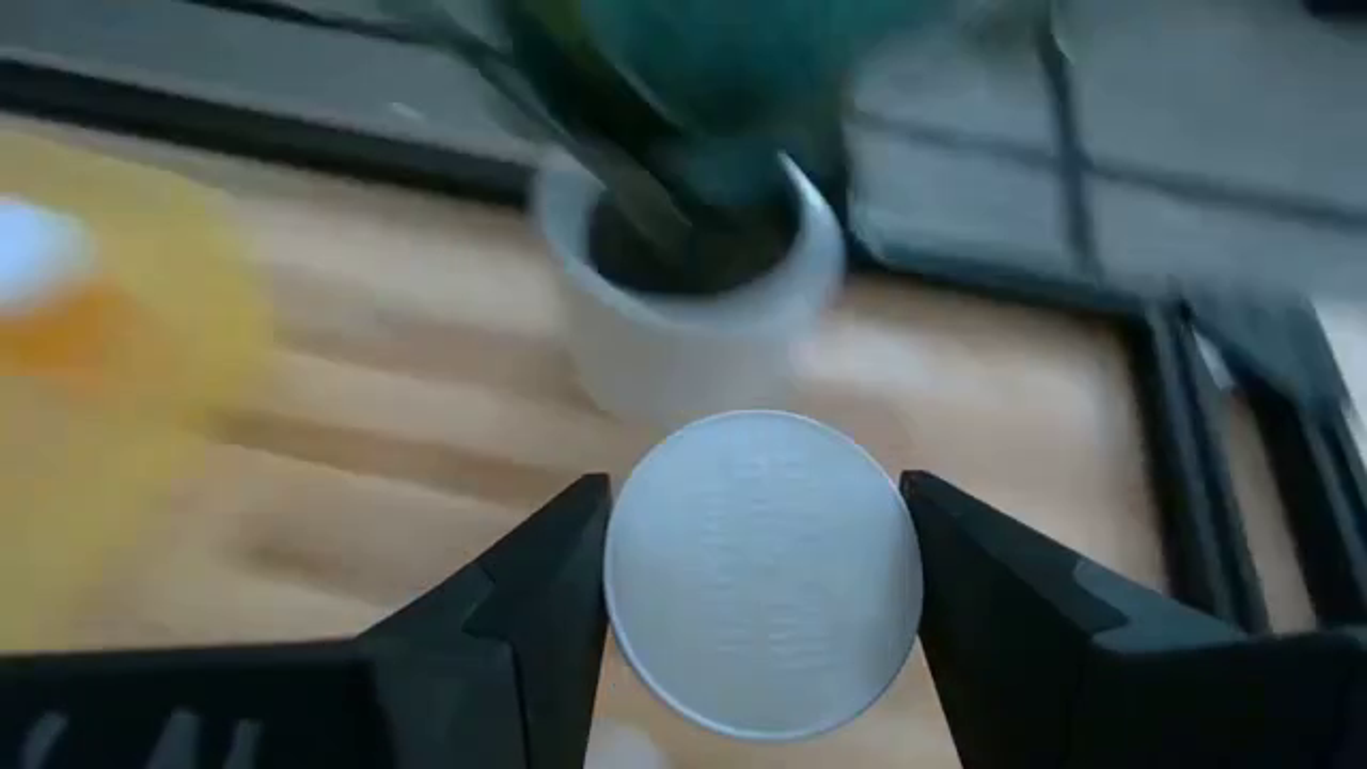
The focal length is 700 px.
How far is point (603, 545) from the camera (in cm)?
9.5
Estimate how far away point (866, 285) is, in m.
0.320
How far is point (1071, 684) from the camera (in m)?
0.064
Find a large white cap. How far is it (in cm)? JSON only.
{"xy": [45, 242], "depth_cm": 22.0}
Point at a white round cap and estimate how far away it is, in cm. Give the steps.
Location: (761, 562)
Edges: (605, 576), (921, 576)
Size in the image = 921 - 605 = 316 px
True size ~ 4.0 cm
Depth = focal length * true size / size in the image = 700 * 4.0 / 316 = 8.9 cm
